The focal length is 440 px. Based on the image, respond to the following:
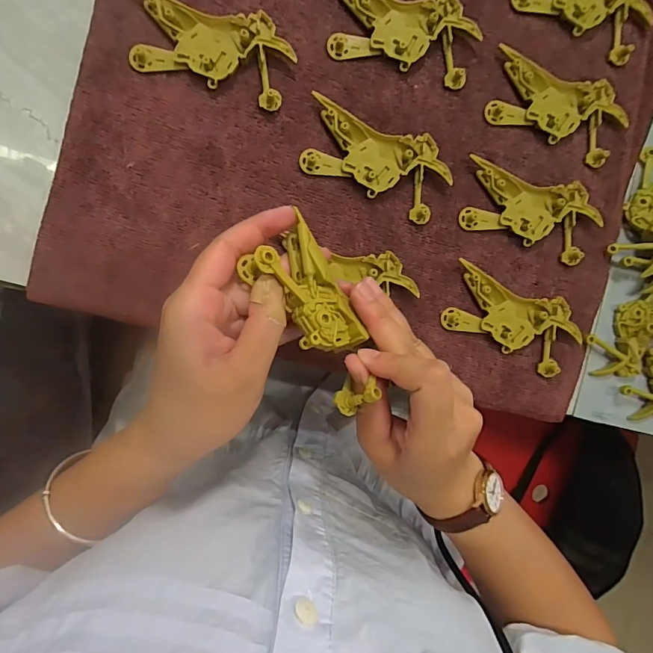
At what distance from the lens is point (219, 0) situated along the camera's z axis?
11.05 inches

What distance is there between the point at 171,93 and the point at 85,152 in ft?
0.218

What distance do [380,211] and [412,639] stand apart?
248 millimetres

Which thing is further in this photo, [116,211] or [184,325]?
[116,211]

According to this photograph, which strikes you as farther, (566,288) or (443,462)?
(566,288)

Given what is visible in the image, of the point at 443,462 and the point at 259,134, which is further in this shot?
the point at 259,134

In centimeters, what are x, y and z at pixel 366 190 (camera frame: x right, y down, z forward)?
(2.7, -9.4, 29.9)

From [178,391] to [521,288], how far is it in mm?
251

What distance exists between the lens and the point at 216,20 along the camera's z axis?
274 millimetres

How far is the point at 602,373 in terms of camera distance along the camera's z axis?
0.339m

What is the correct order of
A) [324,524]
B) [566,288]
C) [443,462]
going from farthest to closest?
[566,288], [324,524], [443,462]

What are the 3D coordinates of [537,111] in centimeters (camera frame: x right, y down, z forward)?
(14.8, -15.1, 30.6)

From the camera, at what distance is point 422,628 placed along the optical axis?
0.669ft

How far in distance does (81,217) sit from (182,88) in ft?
0.346

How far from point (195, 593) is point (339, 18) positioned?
340mm

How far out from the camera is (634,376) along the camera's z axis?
339 mm

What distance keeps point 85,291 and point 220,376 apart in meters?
0.142

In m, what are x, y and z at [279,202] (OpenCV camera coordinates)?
(-0.032, -0.085, 0.298)

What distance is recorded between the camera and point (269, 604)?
0.631 feet

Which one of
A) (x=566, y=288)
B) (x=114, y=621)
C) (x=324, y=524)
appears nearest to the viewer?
(x=114, y=621)

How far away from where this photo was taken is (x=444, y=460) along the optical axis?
0.207 metres

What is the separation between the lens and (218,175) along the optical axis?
0.948ft

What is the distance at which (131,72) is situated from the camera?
277 millimetres
